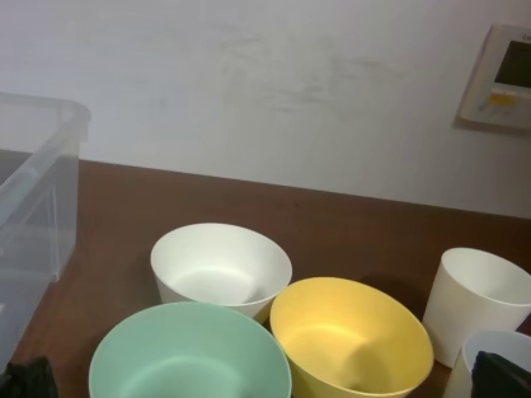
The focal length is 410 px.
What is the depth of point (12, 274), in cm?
27.4
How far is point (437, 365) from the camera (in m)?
0.34
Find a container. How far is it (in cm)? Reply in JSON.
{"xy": [352, 337], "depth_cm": 35.1}
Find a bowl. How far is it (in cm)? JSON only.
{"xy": [191, 377], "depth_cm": 29.3}
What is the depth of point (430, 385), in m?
0.32
